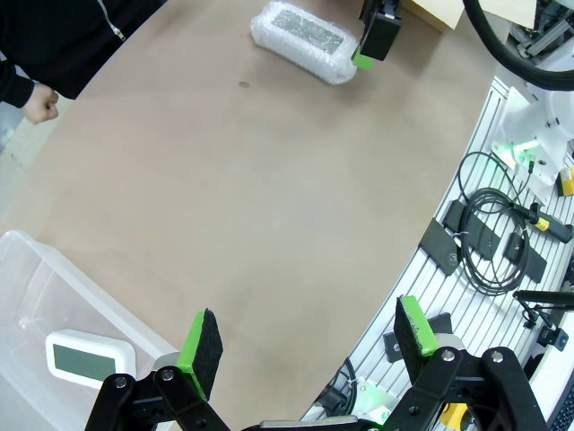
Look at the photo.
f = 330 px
The spot at pixel (426, 240) sits deeper in the scene than the spot at pixel (262, 111), by 138 millimeters.
The bare clock at (91, 360) and the spot at pixel (262, 111) are 438 millimeters apart.
From the spot at pixel (466, 268) to the spot at pixel (254, 197) it is 472 millimeters.
